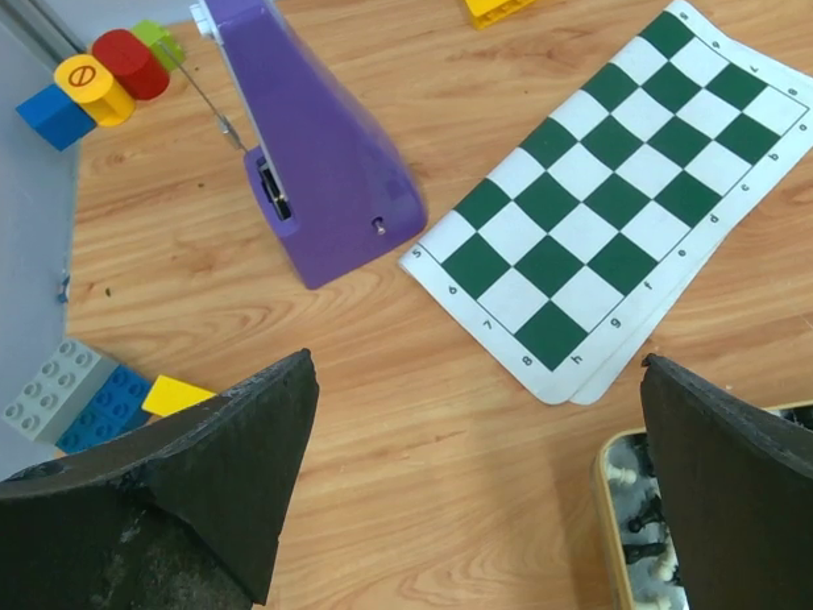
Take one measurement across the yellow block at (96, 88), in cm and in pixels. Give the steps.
Physical size ≈ 3.7 cm
Opposite edges: (80, 104), (111, 74)
Size in pixels = √((111 − 80)² + (104 − 74)²) = 43 px
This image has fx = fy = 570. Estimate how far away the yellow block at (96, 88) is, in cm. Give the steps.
Distance = focal length × physical size ÷ size in pixels = 570 × 3.7 ÷ 43 = 49.0 cm
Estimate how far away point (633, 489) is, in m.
0.34
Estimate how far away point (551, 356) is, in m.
0.39
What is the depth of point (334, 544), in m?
0.35
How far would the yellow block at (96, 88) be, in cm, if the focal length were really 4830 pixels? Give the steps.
Distance = focal length × physical size ÷ size in pixels = 4830 × 3.7 ÷ 43 = 415.6 cm
